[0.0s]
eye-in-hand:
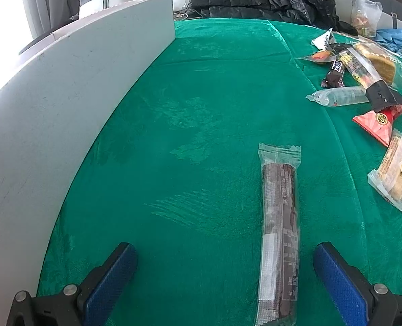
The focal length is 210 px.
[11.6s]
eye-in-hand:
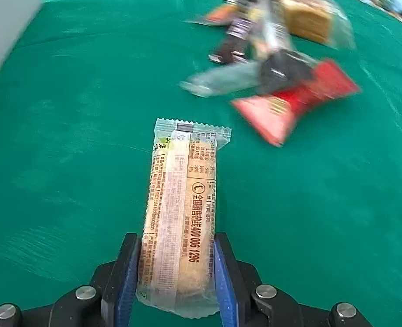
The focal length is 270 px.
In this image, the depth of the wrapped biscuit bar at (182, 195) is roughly 12.3 centimetres.
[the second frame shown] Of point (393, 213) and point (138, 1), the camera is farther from point (138, 1).
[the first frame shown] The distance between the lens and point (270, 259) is 8.8 centimetres.
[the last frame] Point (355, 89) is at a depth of 22.8 centimetres.
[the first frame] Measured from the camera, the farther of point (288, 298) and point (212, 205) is point (212, 205).
